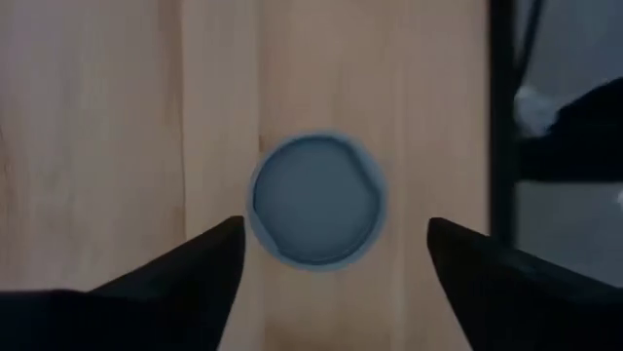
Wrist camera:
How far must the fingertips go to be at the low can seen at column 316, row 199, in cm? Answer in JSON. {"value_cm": 5.1}
